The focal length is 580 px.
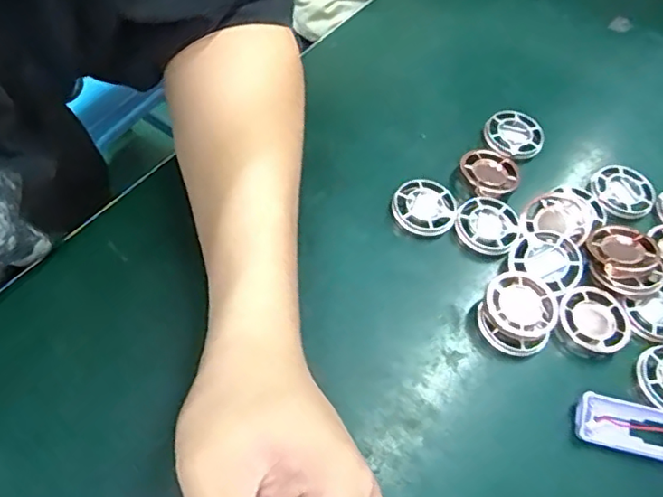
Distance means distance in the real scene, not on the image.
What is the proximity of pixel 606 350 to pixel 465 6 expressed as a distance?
315 mm

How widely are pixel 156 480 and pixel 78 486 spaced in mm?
35

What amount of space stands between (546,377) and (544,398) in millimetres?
12

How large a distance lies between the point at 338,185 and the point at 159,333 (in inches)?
5.64

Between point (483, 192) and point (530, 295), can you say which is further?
point (483, 192)

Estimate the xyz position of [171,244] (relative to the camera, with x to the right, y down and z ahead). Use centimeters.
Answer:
(-9.3, -0.2, 33.5)

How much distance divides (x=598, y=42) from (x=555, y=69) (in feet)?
0.177

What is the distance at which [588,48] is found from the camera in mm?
492

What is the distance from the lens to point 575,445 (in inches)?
11.99

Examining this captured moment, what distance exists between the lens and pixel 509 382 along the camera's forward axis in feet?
1.057

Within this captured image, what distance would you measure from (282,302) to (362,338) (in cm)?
7.3

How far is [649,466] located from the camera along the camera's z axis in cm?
30.0

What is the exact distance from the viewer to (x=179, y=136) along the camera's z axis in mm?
347

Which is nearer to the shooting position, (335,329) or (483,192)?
(335,329)

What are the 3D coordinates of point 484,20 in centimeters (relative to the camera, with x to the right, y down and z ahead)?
(12.7, -19.1, 49.5)

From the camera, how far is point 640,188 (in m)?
0.396

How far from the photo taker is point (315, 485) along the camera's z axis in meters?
0.204

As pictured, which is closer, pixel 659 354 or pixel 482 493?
pixel 482 493

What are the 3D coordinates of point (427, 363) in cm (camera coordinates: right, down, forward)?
(5.2, 6.2, 31.9)

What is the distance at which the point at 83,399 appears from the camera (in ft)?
0.940

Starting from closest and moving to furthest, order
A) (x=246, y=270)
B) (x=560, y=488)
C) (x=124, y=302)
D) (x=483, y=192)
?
(x=246, y=270) → (x=560, y=488) → (x=124, y=302) → (x=483, y=192)

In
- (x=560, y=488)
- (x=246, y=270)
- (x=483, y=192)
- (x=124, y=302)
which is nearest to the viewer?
(x=246, y=270)

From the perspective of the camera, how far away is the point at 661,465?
301 mm
